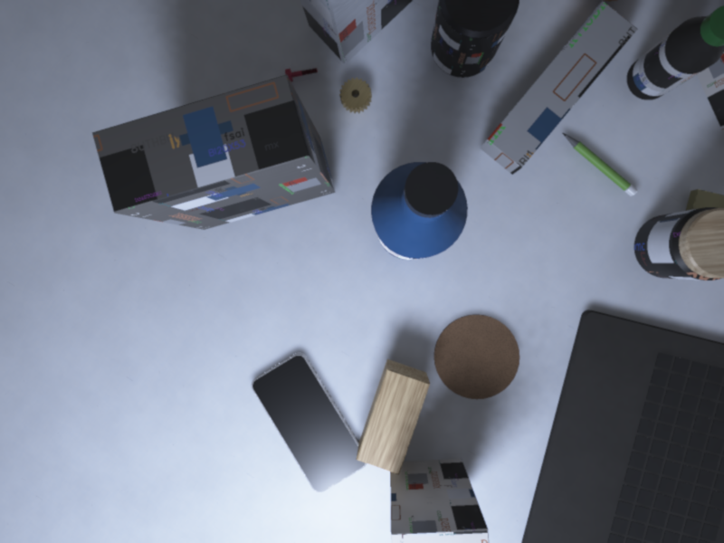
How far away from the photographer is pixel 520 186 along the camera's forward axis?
580 mm

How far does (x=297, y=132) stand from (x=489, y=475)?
1.443 feet

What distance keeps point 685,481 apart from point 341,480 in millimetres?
382

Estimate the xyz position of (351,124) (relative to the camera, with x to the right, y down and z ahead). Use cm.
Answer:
(-1.2, -17.0, 58.9)

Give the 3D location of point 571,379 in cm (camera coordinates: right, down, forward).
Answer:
(23.4, 12.1, 56.9)

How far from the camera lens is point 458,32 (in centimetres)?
47.7

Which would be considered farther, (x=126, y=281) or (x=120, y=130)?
(x=126, y=281)

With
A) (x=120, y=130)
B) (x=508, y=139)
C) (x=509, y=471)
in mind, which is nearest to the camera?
(x=120, y=130)

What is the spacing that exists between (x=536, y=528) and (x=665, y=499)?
0.477ft

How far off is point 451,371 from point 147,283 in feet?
1.218

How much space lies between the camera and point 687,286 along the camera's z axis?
0.573 metres

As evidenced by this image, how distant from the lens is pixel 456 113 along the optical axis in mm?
583

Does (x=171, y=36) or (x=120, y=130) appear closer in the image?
(x=120, y=130)

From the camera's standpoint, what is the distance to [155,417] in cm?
60.6

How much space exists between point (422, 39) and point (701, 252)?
1.202ft

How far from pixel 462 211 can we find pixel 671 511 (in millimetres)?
446

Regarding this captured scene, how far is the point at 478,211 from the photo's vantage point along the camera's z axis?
58.3cm

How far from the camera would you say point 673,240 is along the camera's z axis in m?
0.492

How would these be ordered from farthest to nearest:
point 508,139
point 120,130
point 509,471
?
point 509,471 → point 508,139 → point 120,130

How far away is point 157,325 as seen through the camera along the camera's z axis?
605 millimetres

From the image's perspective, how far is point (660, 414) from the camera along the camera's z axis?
0.564 meters

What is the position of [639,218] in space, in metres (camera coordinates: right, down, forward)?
(0.312, -0.060, 0.574)
